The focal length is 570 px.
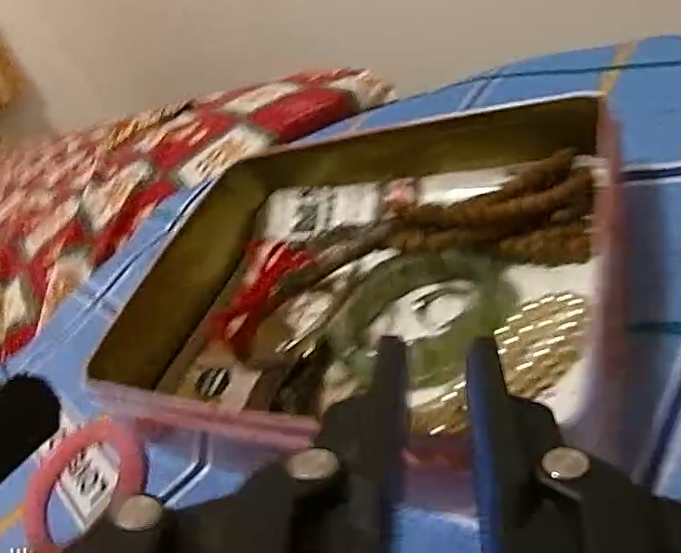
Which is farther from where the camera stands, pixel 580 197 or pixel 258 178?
pixel 258 178

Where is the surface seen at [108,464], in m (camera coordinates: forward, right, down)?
(0.247, -0.112, 0.091)

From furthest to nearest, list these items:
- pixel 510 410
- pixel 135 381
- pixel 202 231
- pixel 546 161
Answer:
pixel 202 231 → pixel 135 381 → pixel 546 161 → pixel 510 410

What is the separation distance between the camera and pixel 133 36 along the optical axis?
1.96m

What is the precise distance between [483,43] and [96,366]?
1317 mm

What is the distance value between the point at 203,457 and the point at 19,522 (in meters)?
0.12

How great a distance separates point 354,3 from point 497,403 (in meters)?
1.50

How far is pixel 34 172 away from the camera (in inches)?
36.69

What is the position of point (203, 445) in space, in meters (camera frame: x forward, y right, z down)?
(0.214, -0.055, 0.067)

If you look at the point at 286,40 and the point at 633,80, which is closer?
the point at 633,80

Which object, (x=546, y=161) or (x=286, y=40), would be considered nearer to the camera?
(x=546, y=161)

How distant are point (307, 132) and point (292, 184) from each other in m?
0.22

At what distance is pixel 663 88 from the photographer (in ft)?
0.77

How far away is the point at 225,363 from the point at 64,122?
2314 millimetres

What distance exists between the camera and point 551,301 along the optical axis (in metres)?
0.19

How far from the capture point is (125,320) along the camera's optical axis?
24.7 centimetres

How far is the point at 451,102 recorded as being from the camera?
32.5 centimetres

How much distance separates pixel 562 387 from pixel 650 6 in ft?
3.92

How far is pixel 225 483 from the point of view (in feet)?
0.69

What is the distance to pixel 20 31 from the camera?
1908 mm

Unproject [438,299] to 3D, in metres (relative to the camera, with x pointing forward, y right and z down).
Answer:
(0.224, 0.038, 0.009)

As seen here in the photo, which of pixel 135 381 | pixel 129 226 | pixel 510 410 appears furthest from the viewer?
pixel 129 226

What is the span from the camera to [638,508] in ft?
0.22
